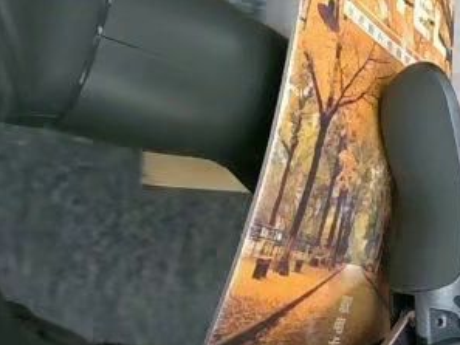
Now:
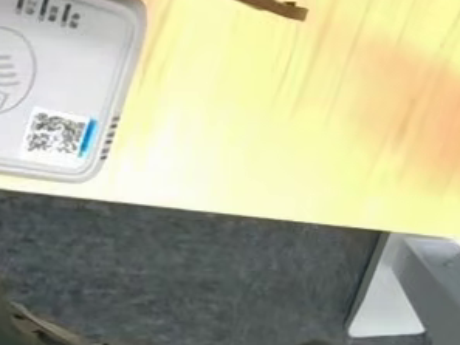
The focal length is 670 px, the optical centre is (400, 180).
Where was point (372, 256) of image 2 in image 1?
out of view
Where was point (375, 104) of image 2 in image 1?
out of view
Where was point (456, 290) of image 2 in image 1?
out of view
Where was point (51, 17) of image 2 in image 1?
out of view
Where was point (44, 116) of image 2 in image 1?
out of view
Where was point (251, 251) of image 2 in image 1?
out of view
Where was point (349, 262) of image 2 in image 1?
out of view
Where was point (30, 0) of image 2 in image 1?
out of view
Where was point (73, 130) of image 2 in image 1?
out of view
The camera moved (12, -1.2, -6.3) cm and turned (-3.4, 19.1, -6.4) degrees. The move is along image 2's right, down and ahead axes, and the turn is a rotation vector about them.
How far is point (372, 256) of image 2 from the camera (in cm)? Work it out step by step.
In image 1: out of view, so can't triangulate
Depth ≈ 168.1 cm
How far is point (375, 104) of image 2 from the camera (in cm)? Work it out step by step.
In image 1: out of view, so can't triangulate
Depth ≈ 41.9 cm
